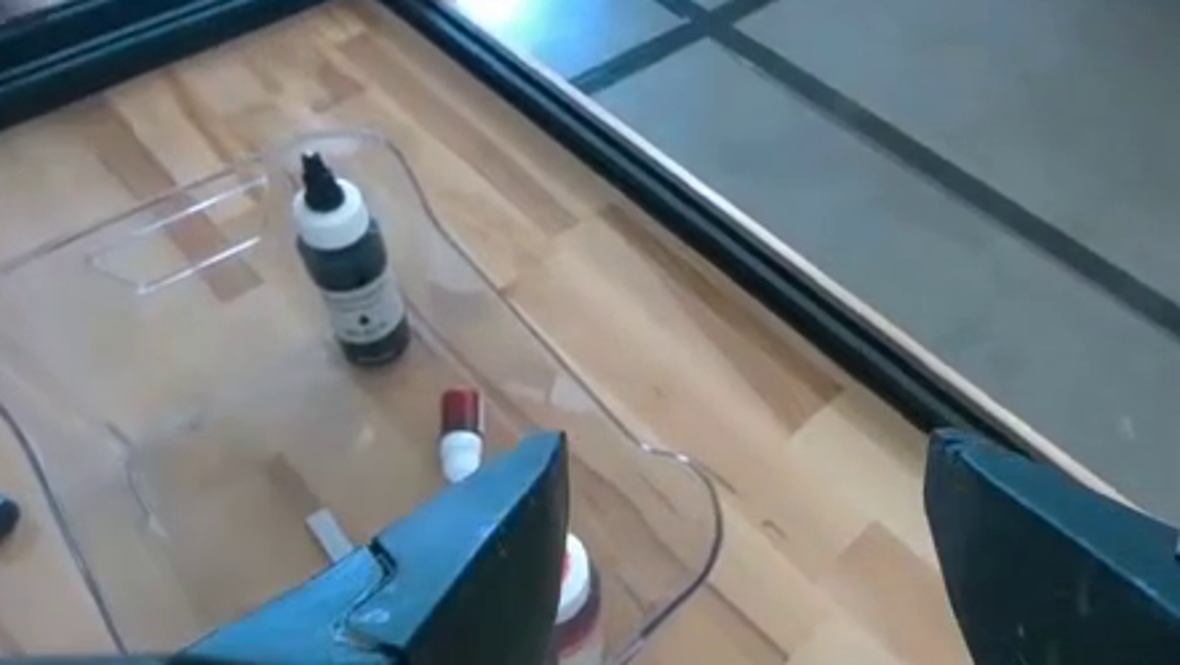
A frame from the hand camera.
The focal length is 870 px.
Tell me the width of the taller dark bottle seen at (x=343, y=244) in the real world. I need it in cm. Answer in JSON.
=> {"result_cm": 3.2}
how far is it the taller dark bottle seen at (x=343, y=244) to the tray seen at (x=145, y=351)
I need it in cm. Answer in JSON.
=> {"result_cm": 14.0}
